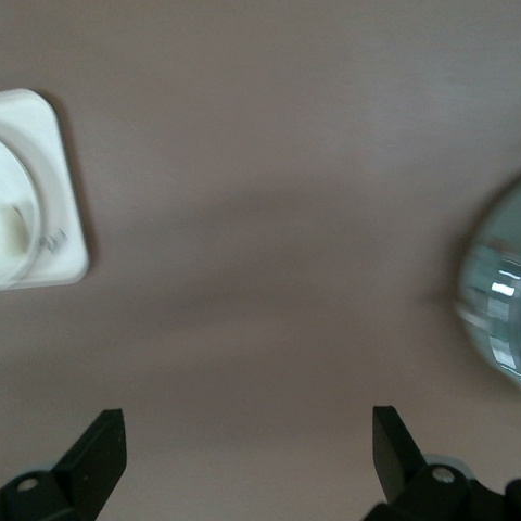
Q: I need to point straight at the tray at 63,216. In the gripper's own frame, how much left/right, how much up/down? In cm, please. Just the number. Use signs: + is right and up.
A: [-23.8, 7.5]
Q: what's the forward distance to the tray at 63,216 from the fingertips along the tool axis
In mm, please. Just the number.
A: 342
